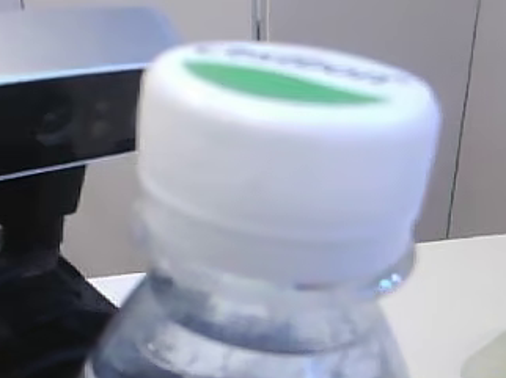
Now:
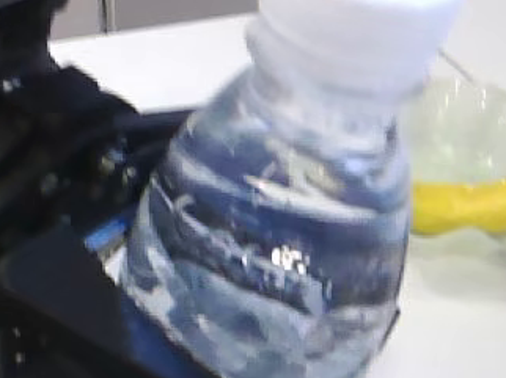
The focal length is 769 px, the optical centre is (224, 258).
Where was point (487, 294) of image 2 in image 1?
out of view
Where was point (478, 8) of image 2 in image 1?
out of view
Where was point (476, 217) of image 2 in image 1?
out of view
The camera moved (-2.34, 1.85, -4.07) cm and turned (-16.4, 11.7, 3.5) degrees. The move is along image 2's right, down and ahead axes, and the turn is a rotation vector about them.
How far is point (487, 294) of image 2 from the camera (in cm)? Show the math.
Same point in image 1: out of view, so can't triangulate
Depth ≈ 59.2 cm
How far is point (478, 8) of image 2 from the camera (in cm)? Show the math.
Same point in image 1: out of view, so can't triangulate
Depth ≈ 92.1 cm
